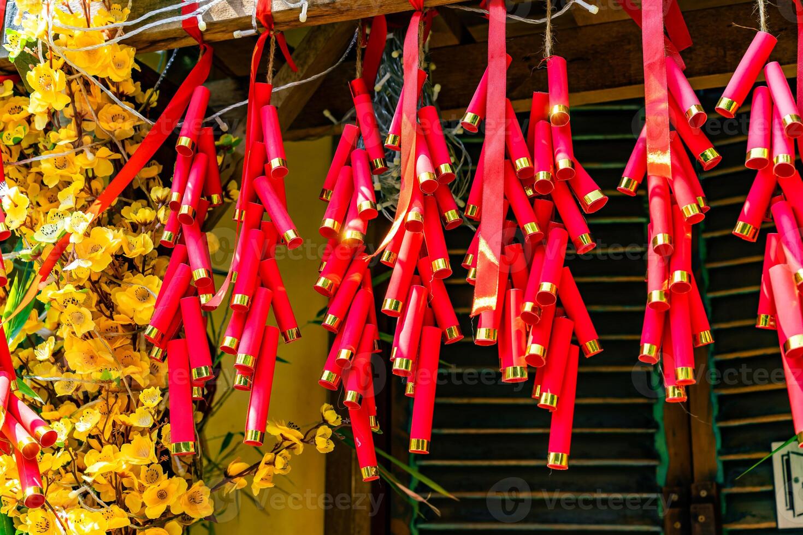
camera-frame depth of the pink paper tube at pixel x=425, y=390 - 129.2 centimeters
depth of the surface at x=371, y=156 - 138.2 centimeters
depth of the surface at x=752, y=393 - 163.9 centimeters
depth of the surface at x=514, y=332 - 126.8 centimeters
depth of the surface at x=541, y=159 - 129.5 centimeters
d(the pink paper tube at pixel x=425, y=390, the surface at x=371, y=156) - 24.8 centimeters
